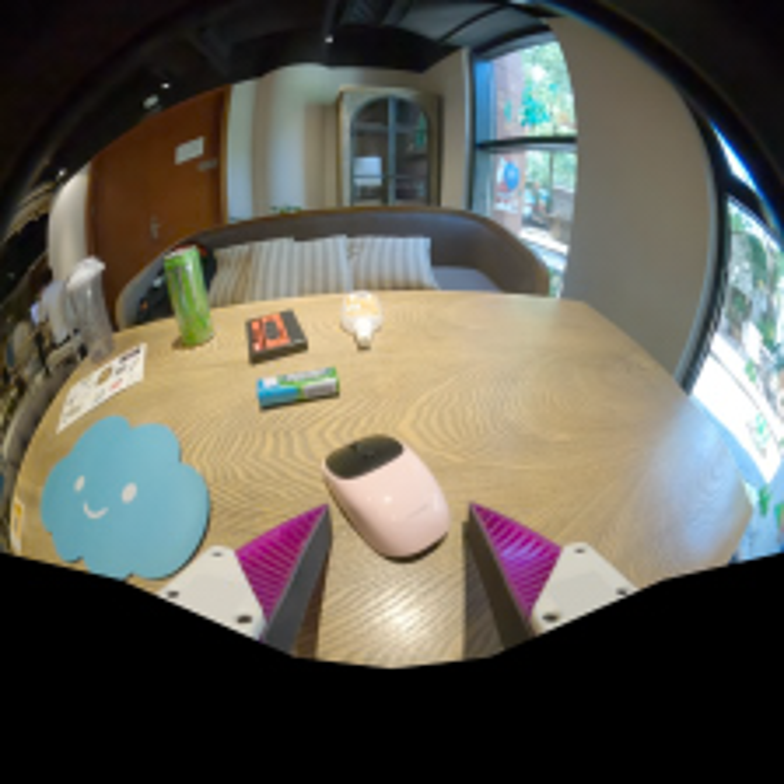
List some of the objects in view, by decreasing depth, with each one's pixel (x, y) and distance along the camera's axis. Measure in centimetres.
1. brown sofa: [470, 250], 129.8 cm
2. striped pillow: [379, 264], 112.1 cm
3. striped pillow: [229, 285], 110.2 cm
4. striped pillow: [306, 267], 109.7 cm
5. clear plastic bottle: [362, 316], 41.4 cm
6. green can: [183, 271], 33.1 cm
7. blue and green battery: [281, 390], 28.8 cm
8. pink computer mouse: [379, 481], 19.5 cm

